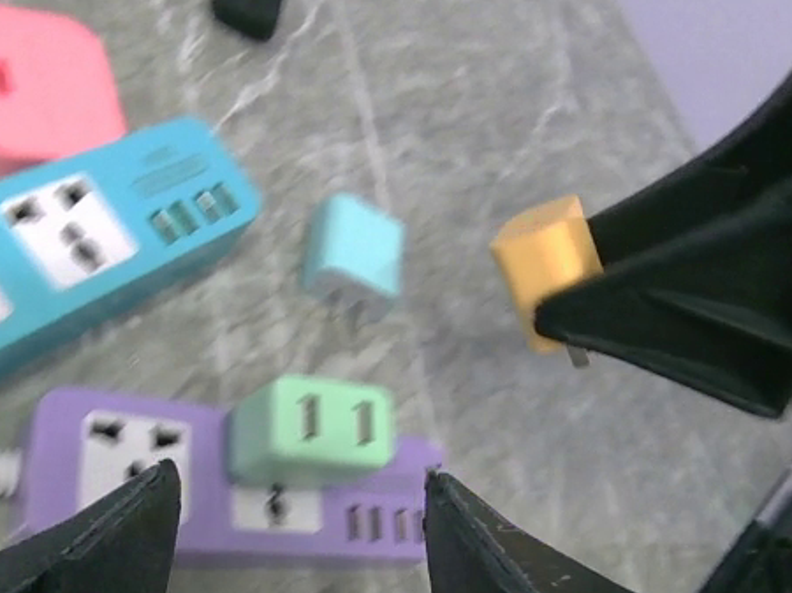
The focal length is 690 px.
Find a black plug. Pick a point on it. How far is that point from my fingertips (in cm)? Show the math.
Where the fingertips would meet: at (299, 484), depth ≈ 14.9 cm
Black plug: at (245, 0), depth ≈ 32.6 cm
Forward = object depth − fingertip depth = 32.6 − 14.9 = 17.7 cm
Right of the fingertips ≈ -3.3 cm
Down from the fingertips ≈ -20.9 cm
Total distance = √(forward² + right² + down²) = √(17.7² + (-3.3)² + (-20.9)²) = 27.6 cm
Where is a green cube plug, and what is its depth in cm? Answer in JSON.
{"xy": [307, 431], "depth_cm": 19.7}
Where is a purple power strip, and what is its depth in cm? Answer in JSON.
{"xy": [92, 437], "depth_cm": 20.9}
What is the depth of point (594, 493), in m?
0.381
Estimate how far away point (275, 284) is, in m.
0.305
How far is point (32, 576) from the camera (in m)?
0.086
